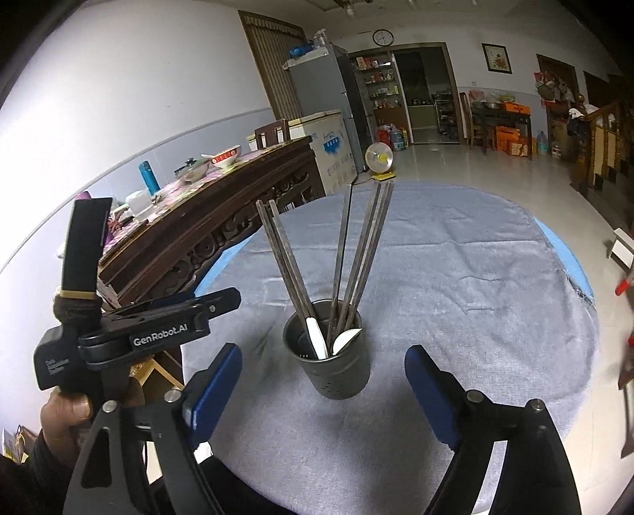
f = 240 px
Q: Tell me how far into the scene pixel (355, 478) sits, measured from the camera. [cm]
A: around 19.0 cm
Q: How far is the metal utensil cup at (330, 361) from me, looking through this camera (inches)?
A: around 8.3 in
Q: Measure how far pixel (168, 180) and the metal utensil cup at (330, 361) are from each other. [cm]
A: around 168.9 cm
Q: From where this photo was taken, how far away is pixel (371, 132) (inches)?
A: around 120.9 in
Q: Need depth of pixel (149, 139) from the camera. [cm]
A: around 111.3 cm
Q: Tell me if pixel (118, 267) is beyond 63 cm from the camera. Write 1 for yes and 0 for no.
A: 0
